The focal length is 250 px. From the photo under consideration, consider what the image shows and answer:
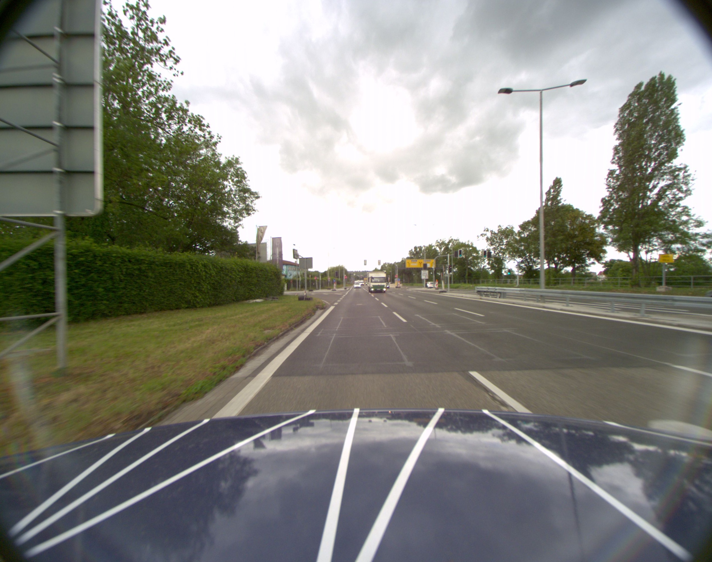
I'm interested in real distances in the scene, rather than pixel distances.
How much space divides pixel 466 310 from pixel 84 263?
1575cm

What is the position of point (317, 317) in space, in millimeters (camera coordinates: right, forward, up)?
(-2003, 12531, -1684)

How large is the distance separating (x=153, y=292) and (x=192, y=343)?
6.31 metres

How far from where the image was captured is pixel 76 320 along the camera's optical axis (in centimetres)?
819

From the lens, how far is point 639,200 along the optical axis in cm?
2324

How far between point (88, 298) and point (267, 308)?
701 cm

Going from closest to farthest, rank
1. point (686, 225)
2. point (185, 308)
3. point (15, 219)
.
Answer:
point (15, 219), point (185, 308), point (686, 225)

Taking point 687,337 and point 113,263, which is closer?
point 687,337

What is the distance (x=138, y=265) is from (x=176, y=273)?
5.70 feet

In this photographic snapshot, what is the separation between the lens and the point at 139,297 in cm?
1011

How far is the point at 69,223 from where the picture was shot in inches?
146

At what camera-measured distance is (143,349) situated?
5.73 metres

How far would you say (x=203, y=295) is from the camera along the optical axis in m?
13.6

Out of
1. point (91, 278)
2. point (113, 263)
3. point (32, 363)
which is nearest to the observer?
point (32, 363)

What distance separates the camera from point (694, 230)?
88.4 feet

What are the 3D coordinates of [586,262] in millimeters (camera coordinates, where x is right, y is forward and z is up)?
(34404, 37509, 3137)

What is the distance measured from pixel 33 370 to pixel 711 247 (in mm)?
48582

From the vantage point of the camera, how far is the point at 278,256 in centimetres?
3005

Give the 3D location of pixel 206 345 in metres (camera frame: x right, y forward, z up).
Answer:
(-3.81, 6.30, -1.55)

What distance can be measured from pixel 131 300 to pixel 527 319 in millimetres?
15467

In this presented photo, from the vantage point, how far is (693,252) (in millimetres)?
27421

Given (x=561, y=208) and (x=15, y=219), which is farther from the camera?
(x=561, y=208)
